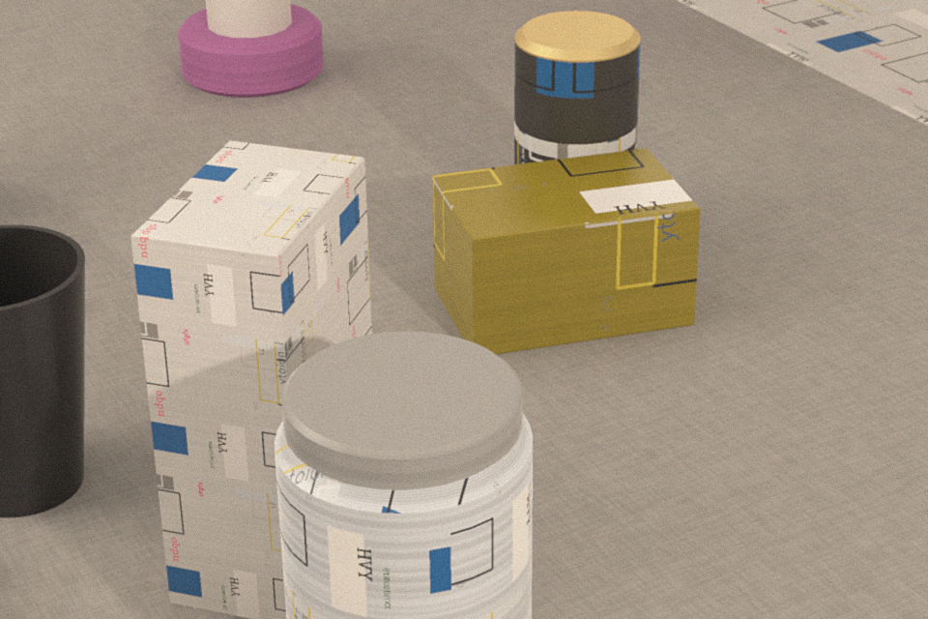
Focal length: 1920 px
1. Quick one: the box at (x=565, y=250) or the jar at (x=405, y=483), which is farther out from the camera? Tell me briefly.
the box
2. Quick one: the point at (x=79, y=294) or the point at (x=198, y=87), which is farther out from the camera? Tell me briefly.
the point at (x=198, y=87)
3. Quick one: the point at (x=375, y=291) or the point at (x=485, y=386), which is farther out from the camera? Tell me briefly.
the point at (x=375, y=291)
4. Quick one: the point at (x=524, y=112) or the point at (x=256, y=271), which is farther out from the camera? Tell me briefly.
the point at (x=524, y=112)
5. Taking depth into account, what's the distance between the point at (x=524, y=112) and the jar at (x=405, y=483)? Roughly is fine. Tell me briefly.
Around 44 centimetres, point to point.
6. depth of the point at (x=623, y=152)
Roughly is fine. Tell me briefly.
100 centimetres or so.
